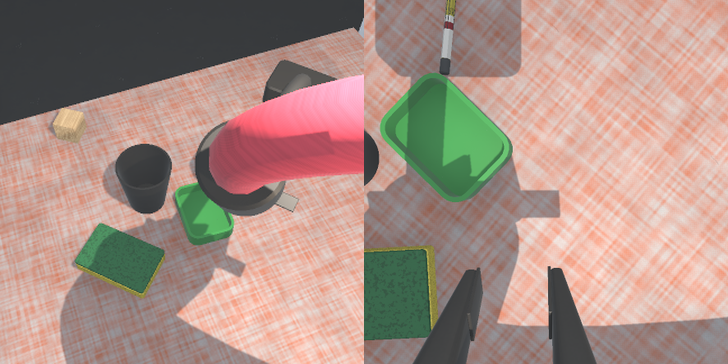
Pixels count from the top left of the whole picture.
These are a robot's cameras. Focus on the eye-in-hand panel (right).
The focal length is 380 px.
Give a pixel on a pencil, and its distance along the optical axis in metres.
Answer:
[448,28], 0.325 metres

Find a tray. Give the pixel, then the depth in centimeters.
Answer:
(445, 138), 33.1 centimeters

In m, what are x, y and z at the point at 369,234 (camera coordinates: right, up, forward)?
(-0.154, -0.045, 0.339)

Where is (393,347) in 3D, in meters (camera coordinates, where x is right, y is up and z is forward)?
(-0.132, -0.144, 0.339)

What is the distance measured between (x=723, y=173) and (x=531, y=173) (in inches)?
6.48

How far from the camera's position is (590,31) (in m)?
0.327

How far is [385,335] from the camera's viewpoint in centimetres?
31.4

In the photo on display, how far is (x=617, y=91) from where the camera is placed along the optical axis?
327 mm

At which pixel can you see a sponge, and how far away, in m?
(364,294), 0.314 m

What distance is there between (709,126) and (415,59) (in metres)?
0.260

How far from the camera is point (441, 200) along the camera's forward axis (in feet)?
1.100

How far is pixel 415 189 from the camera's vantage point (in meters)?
0.336

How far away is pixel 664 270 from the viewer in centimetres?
32.7

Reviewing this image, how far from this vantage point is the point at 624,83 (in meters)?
0.326

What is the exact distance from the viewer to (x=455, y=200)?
312 millimetres
